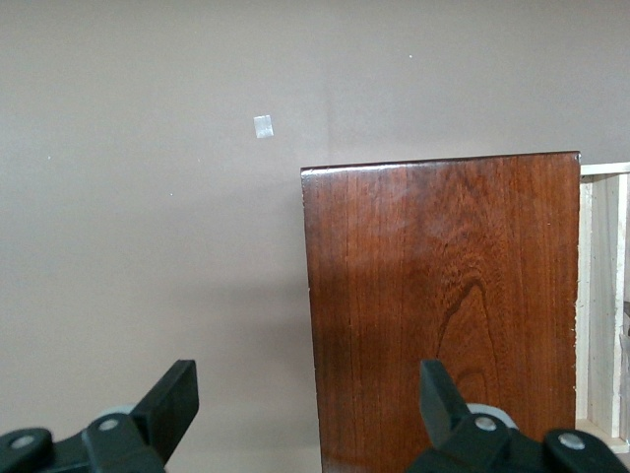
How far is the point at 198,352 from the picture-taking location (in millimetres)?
584

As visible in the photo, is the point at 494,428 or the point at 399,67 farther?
the point at 399,67

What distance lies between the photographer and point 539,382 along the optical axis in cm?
36.9

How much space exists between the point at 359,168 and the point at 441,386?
24.5cm

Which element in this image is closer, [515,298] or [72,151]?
[515,298]

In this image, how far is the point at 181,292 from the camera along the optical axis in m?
0.571

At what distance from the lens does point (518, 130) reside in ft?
1.769

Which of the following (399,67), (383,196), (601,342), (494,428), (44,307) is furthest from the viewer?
(44,307)

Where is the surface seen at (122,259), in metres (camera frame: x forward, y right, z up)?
(0.566, -0.291, -0.028)

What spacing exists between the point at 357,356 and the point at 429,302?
3.38 inches

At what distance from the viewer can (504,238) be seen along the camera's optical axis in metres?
0.352

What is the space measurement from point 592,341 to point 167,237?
1.871 ft

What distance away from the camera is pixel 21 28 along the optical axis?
20.63 inches

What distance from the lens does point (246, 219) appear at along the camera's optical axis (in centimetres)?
55.7

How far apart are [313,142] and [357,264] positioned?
0.826ft

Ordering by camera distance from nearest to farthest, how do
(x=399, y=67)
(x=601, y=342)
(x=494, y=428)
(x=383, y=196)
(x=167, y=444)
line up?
(x=494, y=428) → (x=167, y=444) → (x=383, y=196) → (x=601, y=342) → (x=399, y=67)

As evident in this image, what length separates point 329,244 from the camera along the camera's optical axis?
35.2 centimetres

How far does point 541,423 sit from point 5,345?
73.5cm

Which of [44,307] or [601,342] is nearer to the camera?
[601,342]

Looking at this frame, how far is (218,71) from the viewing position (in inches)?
20.86

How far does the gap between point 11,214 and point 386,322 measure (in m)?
0.565

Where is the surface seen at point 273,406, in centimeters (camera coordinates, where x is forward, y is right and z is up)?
(59.5, -7.0, -25.9)

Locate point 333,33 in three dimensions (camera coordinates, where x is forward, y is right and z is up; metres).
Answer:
(0.523, 0.021, 0.285)
